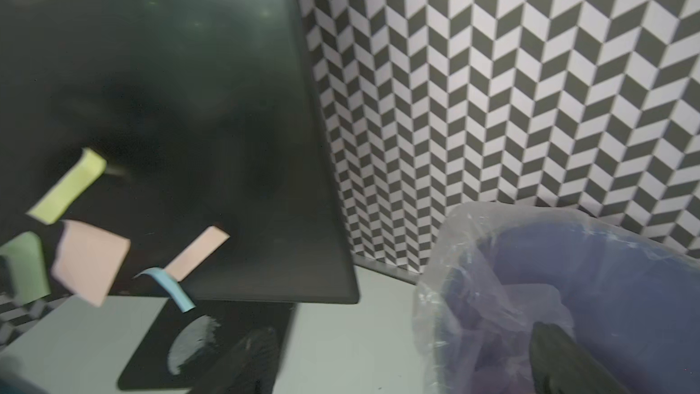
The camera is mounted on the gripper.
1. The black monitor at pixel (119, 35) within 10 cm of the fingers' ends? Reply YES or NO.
NO
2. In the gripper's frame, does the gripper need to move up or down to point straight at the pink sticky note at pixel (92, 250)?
down
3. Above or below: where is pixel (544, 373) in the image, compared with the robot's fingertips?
below
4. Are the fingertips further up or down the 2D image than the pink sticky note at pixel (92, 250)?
down
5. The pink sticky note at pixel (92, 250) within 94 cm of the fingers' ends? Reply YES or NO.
YES
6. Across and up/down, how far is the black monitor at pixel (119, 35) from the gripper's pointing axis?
left: 20.7 cm, up: 6.7 cm
